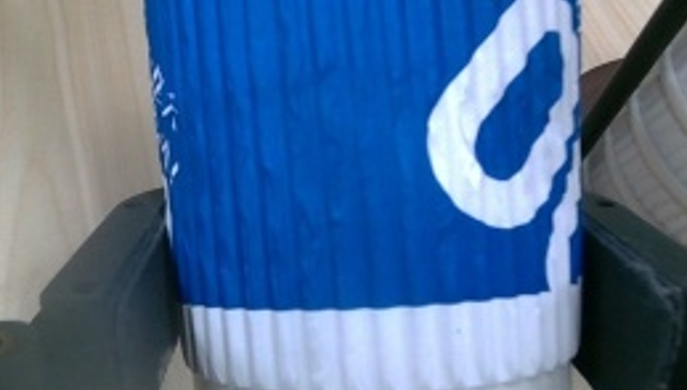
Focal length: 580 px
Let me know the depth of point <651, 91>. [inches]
Estimated at 5.5 in.
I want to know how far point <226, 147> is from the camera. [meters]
Its depth is about 0.060 m.
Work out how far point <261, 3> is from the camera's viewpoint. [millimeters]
About 56 mm from the camera.
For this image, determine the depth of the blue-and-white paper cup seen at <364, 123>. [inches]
Its depth is about 2.2 in.
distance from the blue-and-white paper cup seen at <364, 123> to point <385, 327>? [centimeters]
Looks like 2.0 cm.
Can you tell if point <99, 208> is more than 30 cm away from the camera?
No.
